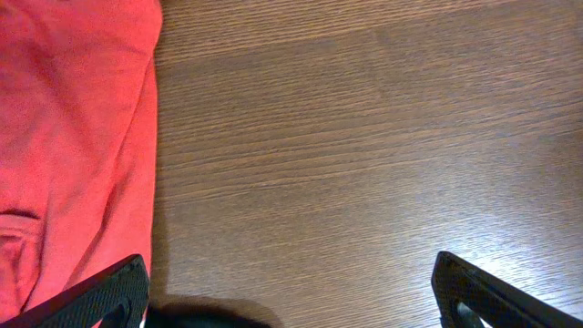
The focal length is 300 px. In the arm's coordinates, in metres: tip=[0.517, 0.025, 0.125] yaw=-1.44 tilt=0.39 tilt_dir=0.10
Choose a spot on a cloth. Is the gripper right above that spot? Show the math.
Cloth: pixel (77, 80)
Where the gripper would land: (288, 198)
Gap right in the image ≈ -0.143 m
Gap up in the image ≈ 0.082 m
Image right, in the arm's axes = (cos(yaw), sin(yaw)) = (cos(-1.44), sin(-1.44)) = (0.130, -0.991)
Image up, in the arm's axes = (-sin(yaw), cos(yaw)) = (0.991, 0.130)
Move = gap right * image right + gap up * image up = -0.143 * (0.130, -0.991) + 0.082 * (0.991, 0.130) = (0.063, 0.152) m
Target = tip + move = (0.517, 0.025) + (0.063, 0.152) = (0.580, 0.177) m
Distance to move = sqrt(0.063^2 + 0.152^2) = 0.165 m
Lined up (within 0.02 m)? 0.165 >= 0.02, so no
